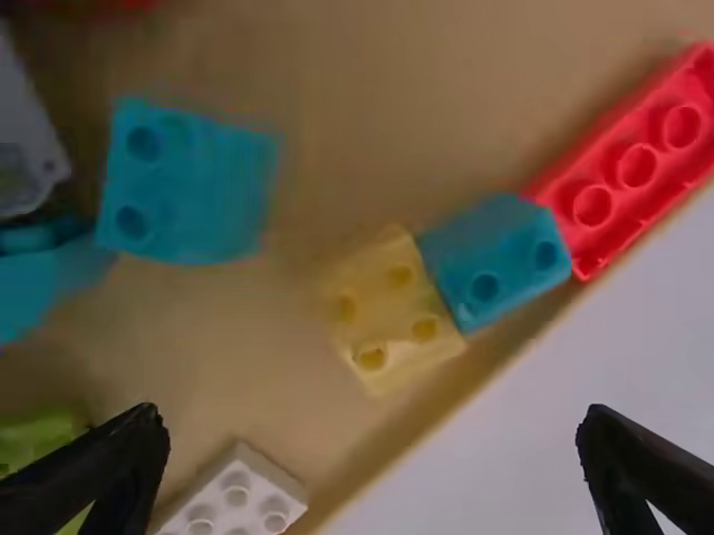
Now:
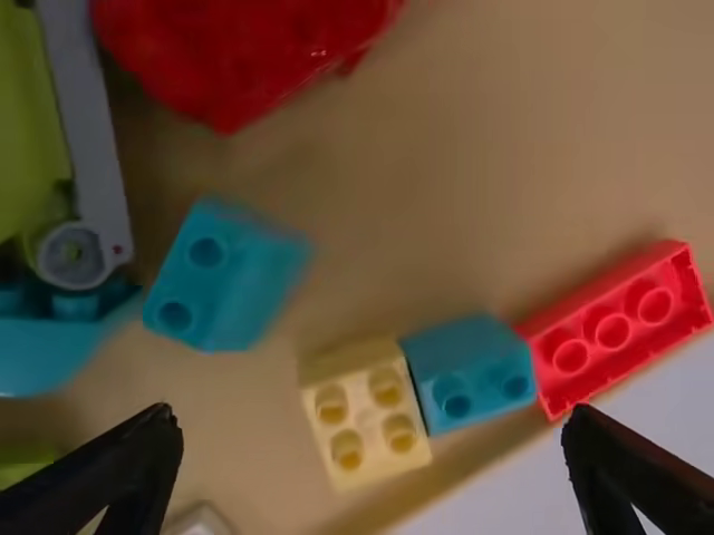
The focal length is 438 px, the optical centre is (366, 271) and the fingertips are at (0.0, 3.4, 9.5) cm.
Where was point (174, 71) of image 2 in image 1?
out of view
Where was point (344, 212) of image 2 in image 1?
[303, 97]
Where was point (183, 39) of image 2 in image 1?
out of view
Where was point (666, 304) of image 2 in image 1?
[695, 122]
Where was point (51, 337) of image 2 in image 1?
[11, 276]
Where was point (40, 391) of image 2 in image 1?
[18, 333]
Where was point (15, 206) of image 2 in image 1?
out of view
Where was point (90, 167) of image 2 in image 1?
out of view
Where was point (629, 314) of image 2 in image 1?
[653, 143]
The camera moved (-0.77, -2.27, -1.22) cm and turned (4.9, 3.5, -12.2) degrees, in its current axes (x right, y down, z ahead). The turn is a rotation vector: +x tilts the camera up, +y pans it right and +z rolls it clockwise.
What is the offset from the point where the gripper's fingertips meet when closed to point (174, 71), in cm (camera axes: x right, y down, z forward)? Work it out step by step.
In image 1: out of view, so can't triangulate
Estimated depth ≈ 8.9 cm
Right of the camera = (x - centre x) * depth / focal length = (174 - 366) * 8.9 / 438 = -3.9 cm
Down from the camera = (y - centre y) * depth / focal length = (71 - 271) * 8.9 / 438 = -4.1 cm
From the fingertips = (right, down, depth) - fingertips = (-3.9, -4.1, 8.9) - (0.0, 3.4, 9.5) = (-3.9, -7.5, -0.6) cm
Between the fingers? no
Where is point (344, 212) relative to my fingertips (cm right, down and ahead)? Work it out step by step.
In image 1: (303, 97)
Lens distortion: small
With the camera's turn undone = (303, 97) rotated by (-4.9, -3.5, 12.2) degrees = (312, 126)
Shift in y = 126 - 212 = -86 px
Pixels from centre = 126 - 271 = -145 px
Depth = (focal length * move down - pixels from centre * move ahead) / shift = (438 * (-2.27) - (-145) * (-1.22)) / (-86) = (-994.26 - 176.9) / (-86) = -1171.16 / (-86) = 13.6 cm
Right of the camera = (x - centre x) * depth / focal length = (344 - 366) * 13.6 / 438 = -0.7 cm
Down from the camera = (y - centre y) * depth / focal length = (212 - 271) * 13.6 / 438 = -1.8 cm
From the fingertips = (right, down, depth) - fingertips = (-0.7, -1.8, 13.6) - (0.0, 3.4, 9.5) = (-0.7, -5.2, 4.1) cm
Between the fingers? no
